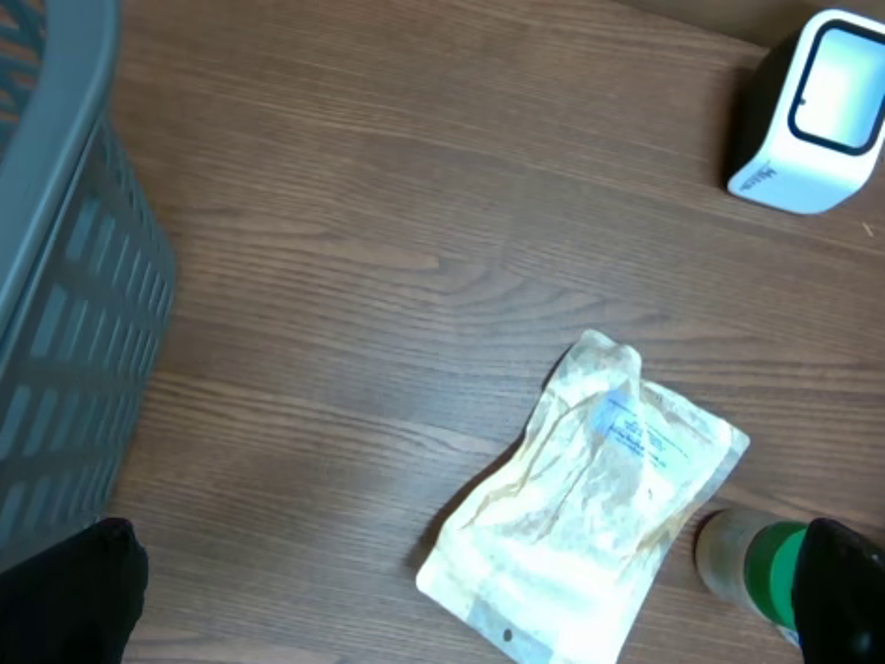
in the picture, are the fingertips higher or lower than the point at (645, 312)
lower
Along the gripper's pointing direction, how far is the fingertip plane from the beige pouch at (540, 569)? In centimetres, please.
23 centimetres
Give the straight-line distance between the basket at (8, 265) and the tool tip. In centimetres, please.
14 centimetres
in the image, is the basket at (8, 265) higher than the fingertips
yes
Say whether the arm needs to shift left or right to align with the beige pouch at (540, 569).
right
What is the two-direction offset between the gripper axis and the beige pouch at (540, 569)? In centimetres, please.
right 7 centimetres / down 25 centimetres
